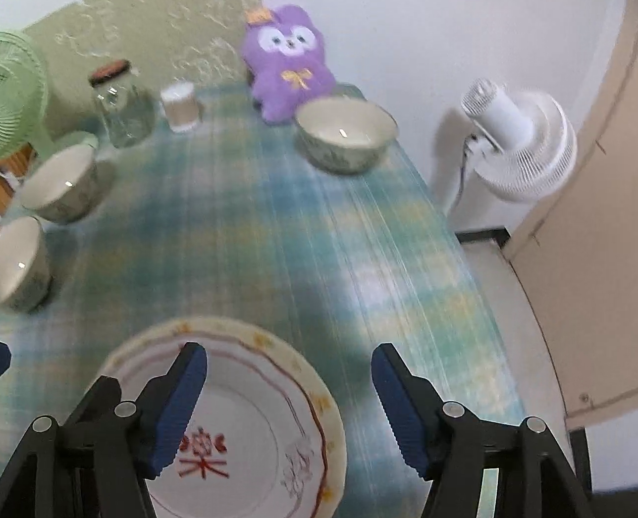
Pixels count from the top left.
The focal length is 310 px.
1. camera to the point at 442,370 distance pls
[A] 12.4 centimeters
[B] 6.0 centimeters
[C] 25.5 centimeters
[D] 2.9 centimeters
C
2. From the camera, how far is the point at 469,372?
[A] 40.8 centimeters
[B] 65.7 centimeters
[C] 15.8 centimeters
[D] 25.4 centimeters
D
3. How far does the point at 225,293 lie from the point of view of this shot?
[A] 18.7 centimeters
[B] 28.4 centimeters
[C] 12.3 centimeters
B
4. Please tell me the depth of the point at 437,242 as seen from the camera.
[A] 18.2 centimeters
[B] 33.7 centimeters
B
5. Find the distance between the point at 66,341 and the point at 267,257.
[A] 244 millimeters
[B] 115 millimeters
A
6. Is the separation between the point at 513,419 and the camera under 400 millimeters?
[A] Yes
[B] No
A
